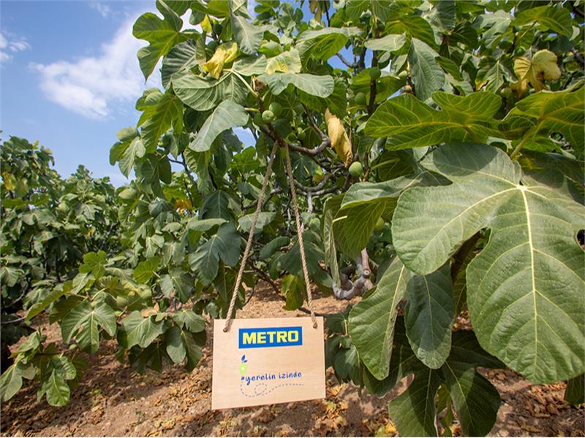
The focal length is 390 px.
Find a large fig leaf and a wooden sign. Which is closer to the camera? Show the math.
Large fig leaf: pixel (434, 122), depth ≈ 58.2 cm
Wooden sign: pixel (267, 362), depth ≈ 69.7 cm
Depths: 58.2 < 69.7
Answer: large fig leaf
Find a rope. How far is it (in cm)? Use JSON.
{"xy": [250, 238], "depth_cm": 76.5}
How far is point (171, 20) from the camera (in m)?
0.890
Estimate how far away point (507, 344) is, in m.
0.454
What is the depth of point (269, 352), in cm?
70.0
